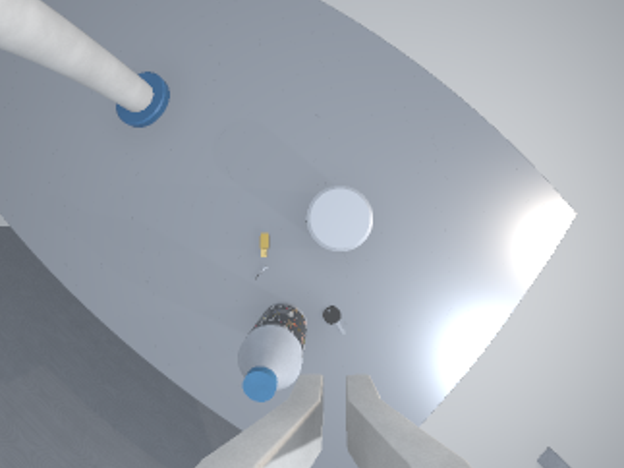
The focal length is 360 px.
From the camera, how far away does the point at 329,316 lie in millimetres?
499

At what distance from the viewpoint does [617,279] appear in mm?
1272

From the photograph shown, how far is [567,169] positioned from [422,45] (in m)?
0.822

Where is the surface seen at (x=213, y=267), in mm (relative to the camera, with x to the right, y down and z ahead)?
(-144, 47, 507)

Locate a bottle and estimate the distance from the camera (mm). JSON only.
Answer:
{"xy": [273, 351], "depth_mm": 329}

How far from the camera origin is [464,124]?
49.6cm

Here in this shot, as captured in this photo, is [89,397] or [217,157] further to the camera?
[89,397]

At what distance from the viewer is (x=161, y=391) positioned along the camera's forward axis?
921 mm

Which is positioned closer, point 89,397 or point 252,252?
point 252,252

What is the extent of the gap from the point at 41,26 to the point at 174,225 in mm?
347

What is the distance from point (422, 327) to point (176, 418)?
0.752m

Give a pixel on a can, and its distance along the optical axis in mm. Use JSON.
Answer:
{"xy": [339, 219], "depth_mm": 392}

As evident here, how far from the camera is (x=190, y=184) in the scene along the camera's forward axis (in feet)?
1.667

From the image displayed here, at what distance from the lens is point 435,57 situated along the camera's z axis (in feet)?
4.265

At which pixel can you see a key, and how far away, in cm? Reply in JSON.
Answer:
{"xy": [333, 318], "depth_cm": 49.9}

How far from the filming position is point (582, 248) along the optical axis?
1.280 m

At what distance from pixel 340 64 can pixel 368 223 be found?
27.0 cm

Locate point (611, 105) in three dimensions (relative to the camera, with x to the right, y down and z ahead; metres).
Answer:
(1.460, -0.718, 1.272)

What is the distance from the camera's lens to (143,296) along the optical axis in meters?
0.510
